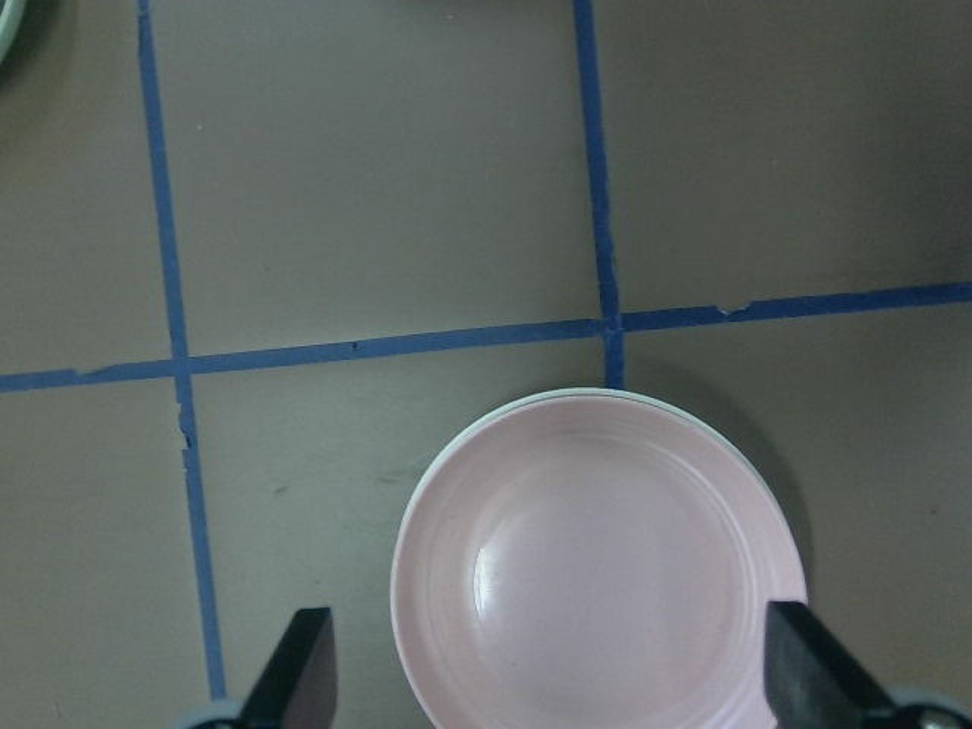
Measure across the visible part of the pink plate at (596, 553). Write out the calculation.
Real span ≈ 20.2 cm
Edges: (394, 558), (799, 558)
Span in pixels = 799 - 394 = 405 px
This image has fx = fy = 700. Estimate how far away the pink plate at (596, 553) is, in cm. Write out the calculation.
Depth = focal length × real span / span in pixels = 700 × 20.2 / 405 = 34.9 cm
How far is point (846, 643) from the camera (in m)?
0.37
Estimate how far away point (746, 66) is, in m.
0.36
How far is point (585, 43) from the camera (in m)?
0.37
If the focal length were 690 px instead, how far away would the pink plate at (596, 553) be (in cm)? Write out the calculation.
Depth = focal length × real span / span in pixels = 690 × 20.2 / 405 = 34.4 cm
